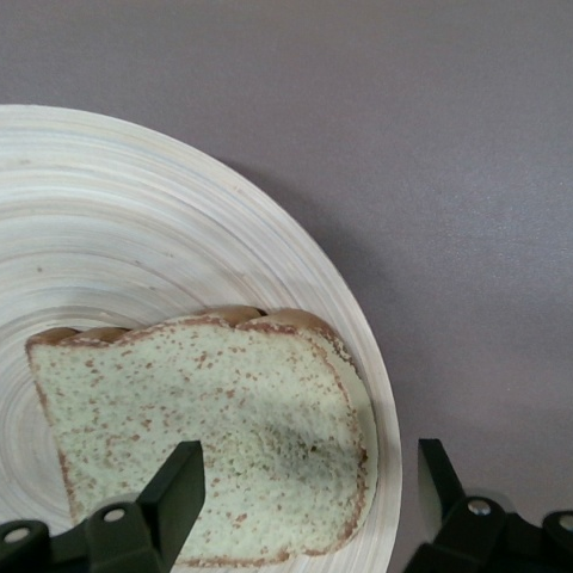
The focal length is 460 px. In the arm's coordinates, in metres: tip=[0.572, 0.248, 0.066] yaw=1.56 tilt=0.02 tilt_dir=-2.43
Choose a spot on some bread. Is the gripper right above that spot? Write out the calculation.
Bread: pixel (267, 388)
Going straight down, the gripper lands at: (313, 435)
Offset right in the image ≈ -0.017 m
Offset up in the image ≈ 0.019 m
Image right, in the arm's axes = (cos(yaw), sin(yaw)) = (cos(1.56), sin(1.56)) = (0.011, 1.000)
Image up, in the arm's axes = (-sin(yaw), cos(yaw)) = (-1.000, 0.011)
Move = offset right × image right + offset up × image up = -0.017 × (0.011, 1.000) + 0.019 × (-1.000, 0.011) = (-0.019, -0.017) m
New position = tip + move = (0.572, 0.248) + (-0.019, -0.017) = (0.553, 0.231) m
Length of the move = √((-0.019)² + (-0.017)²) = 0.025 m
Lined up (within 0.02 m)? 0.025 ≥ 0.02, so no
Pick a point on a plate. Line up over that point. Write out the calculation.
Plate: pixel (94, 221)
Going straight down, the gripper lands at: (313, 435)
Offset right in the image ≈ -0.092 m
Offset up in the image ≈ 0.086 m
Image right, in the arm's axes = (cos(yaw), sin(yaw)) = (cos(1.56), sin(1.56)) = (0.011, 1.000)
Image up, in the arm's axes = (-sin(yaw), cos(yaw)) = (-1.000, 0.011)
Move = offset right × image right + offset up × image up = -0.092 × (0.011, 1.000) + 0.086 × (-1.000, 0.011) = (-0.087, -0.091) m
New position = tip + move = (0.572, 0.248) + (-0.087, -0.091) = (0.485, 0.157) m
Length of the move = √((-0.087)² + (-0.091)²) = 0.126 m
Lined up to begin with (within 0.02 m)? 0.126 ≥ 0.02, so no
